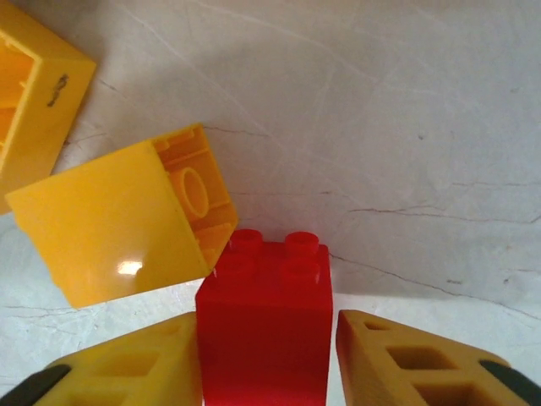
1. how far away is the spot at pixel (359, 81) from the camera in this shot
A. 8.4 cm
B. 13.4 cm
A
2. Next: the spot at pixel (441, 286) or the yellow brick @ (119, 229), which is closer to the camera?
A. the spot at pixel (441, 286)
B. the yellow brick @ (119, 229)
B
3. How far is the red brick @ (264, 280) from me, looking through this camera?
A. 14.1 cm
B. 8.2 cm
B
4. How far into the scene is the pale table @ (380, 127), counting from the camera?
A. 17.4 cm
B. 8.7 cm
B
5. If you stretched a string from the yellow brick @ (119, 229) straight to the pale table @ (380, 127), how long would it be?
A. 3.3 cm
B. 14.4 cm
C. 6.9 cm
C
